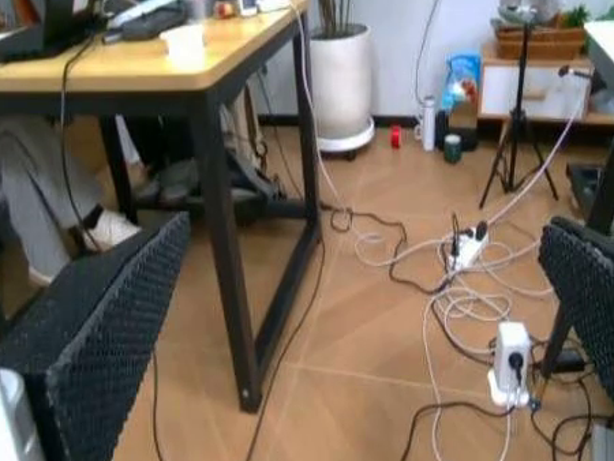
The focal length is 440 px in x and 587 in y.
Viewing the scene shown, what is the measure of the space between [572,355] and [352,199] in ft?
3.500

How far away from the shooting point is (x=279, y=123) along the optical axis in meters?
2.826

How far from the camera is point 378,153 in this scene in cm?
239.9

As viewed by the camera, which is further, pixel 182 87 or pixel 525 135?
pixel 525 135

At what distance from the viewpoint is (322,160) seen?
7.861 ft

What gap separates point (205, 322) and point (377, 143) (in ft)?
4.403

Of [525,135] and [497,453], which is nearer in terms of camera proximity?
[497,453]

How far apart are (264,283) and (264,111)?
53.42 inches

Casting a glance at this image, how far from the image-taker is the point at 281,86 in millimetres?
2731

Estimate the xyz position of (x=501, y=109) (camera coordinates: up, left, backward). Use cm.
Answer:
(44.8, -96.4, -211.4)

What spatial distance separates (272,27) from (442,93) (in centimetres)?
153.0

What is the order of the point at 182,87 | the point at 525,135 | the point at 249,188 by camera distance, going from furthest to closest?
the point at 525,135
the point at 249,188
the point at 182,87

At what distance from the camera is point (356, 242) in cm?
180.9

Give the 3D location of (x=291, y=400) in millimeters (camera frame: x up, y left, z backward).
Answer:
(-364, 42, -1269)

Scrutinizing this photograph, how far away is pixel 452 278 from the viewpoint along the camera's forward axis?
1.564m

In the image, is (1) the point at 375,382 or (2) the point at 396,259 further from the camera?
(2) the point at 396,259

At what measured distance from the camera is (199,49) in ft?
3.405

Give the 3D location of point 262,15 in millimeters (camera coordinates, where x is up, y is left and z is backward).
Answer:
(488, 131, -1332)

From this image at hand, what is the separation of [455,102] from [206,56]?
159.0cm

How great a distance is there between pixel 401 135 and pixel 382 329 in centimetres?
130.9

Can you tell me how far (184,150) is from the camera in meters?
1.917

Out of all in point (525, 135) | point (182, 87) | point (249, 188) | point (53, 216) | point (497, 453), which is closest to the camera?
point (182, 87)

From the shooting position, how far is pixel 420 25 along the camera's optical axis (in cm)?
238.6
